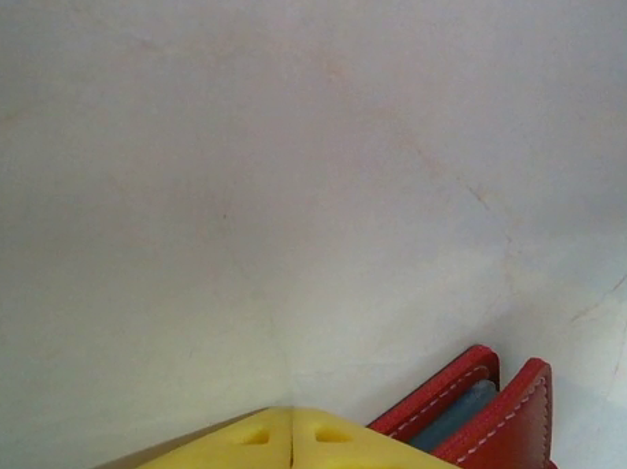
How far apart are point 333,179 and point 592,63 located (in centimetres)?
7.4

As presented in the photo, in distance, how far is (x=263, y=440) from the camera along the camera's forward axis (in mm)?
80

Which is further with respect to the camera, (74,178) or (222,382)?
(222,382)

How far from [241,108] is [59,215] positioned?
0.027 metres

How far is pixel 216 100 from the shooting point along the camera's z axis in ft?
0.231

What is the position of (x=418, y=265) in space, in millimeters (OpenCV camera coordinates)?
(20, 6, 104)

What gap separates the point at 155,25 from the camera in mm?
63

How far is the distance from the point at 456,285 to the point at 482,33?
0.049m

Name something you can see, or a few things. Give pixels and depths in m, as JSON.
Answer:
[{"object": "card holder", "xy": [503, 434], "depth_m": 0.107}]

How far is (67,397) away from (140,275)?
1.8 centimetres

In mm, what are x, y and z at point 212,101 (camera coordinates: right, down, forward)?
(-13, -17, 70)

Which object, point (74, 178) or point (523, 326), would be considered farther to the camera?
point (523, 326)

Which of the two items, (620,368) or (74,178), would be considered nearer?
(74,178)

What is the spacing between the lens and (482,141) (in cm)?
10.6

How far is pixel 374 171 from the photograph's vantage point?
0.091m

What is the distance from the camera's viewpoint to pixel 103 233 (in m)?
0.066

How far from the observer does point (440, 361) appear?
4.60 inches

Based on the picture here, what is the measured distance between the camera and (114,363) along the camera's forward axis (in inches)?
2.81
